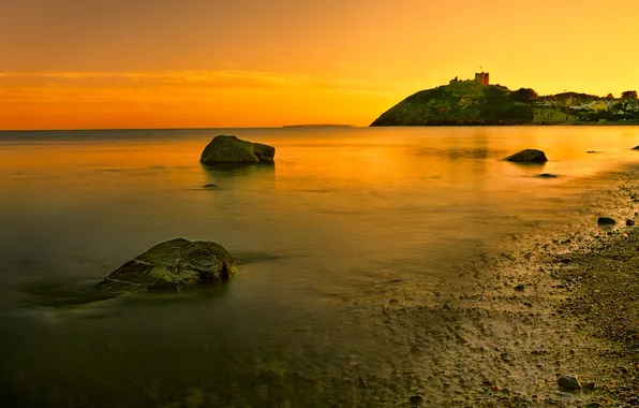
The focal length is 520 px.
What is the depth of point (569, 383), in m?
6.262
